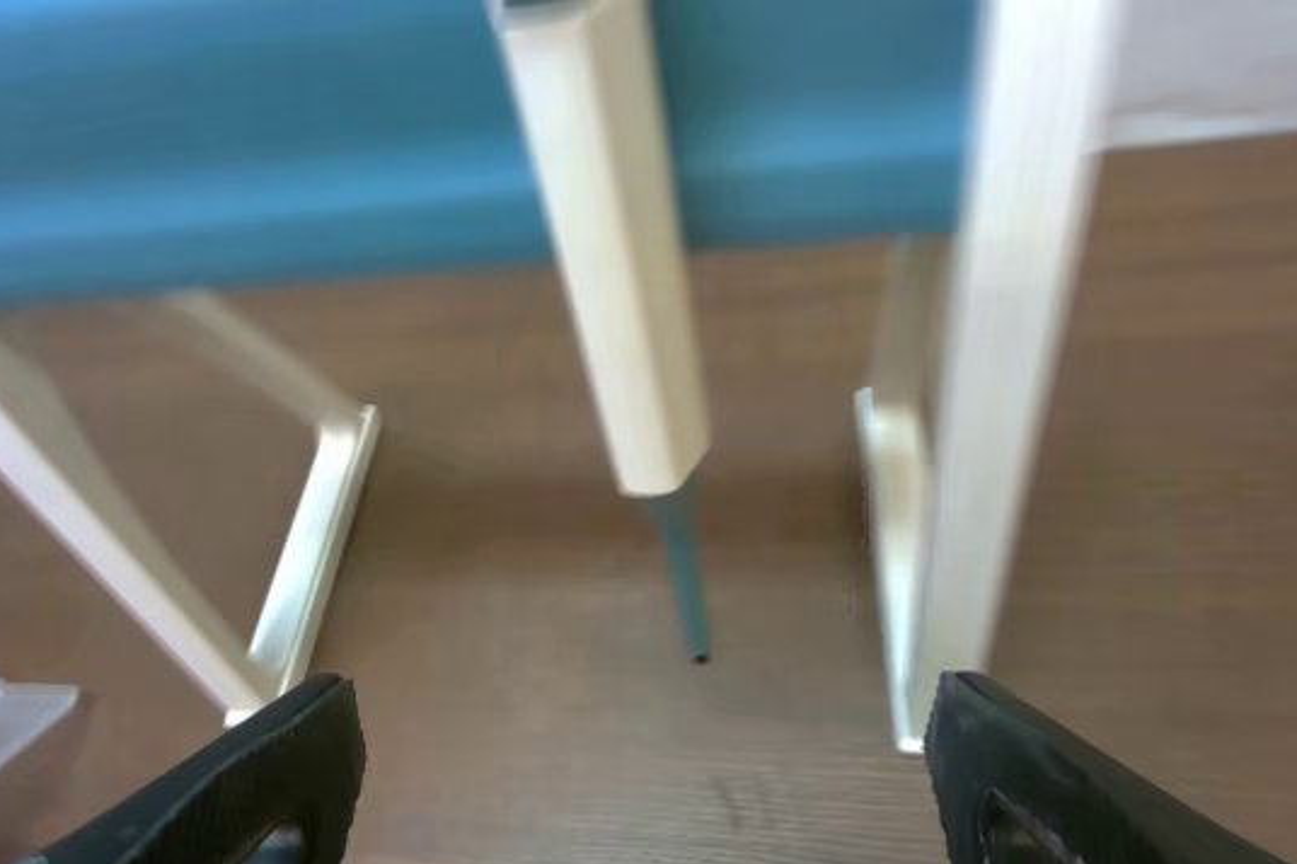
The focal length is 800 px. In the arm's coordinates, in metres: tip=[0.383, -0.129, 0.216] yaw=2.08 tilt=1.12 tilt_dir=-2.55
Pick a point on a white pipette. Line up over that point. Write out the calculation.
White pipette: pixel (613, 243)
Spot straight below the gripper: below the picture
Gap right in the picture ≈ -0.009 m
Gap up in the picture ≈ 0.088 m
Picture right, in the arm's axes = (cos(yaw), sin(yaw)) = (cos(2.08), sin(2.08)) = (-0.487, 0.873)
Picture up, in the arm's axes = (-sin(yaw), cos(yaw)) = (-0.873, -0.487)
Move = gap right × picture right + gap up × picture up = -0.009 × (-0.487, 0.873) + 0.088 × (-0.873, -0.487) = (-0.072, -0.051) m
New position = tip + move = (0.383, -0.129) + (-0.072, -0.051) = (0.311, -0.180) m
Length of the move = √((-0.072)² + (-0.051)²) = 0.088 m
Lined up before the move (within 0.02 m)? 0.088 ≥ 0.02, so no
